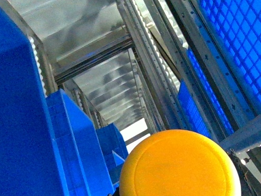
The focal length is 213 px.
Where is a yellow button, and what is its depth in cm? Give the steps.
Location: (182, 189)
Edge pixels: (119, 190), (241, 190)
Size in pixels = 241 - 119 = 122 px
True size ≈ 3.8 cm
Distance from the camera = focal length · true size / size in pixels = 213 · 3.8 / 122 = 6.6 cm
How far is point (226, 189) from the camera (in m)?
0.064
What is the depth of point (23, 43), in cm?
43.9
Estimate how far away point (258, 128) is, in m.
0.256
